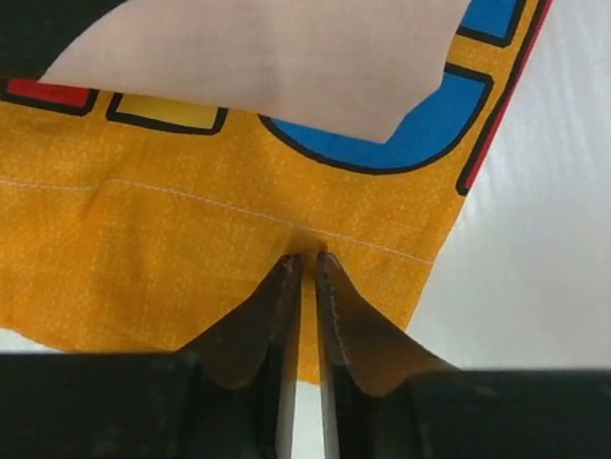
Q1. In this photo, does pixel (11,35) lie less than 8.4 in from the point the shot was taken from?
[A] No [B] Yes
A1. B

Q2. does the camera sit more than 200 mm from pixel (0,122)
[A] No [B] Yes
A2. A

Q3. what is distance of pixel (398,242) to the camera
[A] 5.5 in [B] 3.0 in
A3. A

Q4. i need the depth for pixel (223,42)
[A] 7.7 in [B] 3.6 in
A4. B

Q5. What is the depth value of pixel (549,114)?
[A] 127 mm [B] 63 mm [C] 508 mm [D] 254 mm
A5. A

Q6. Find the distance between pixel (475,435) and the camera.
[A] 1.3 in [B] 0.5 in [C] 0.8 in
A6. A

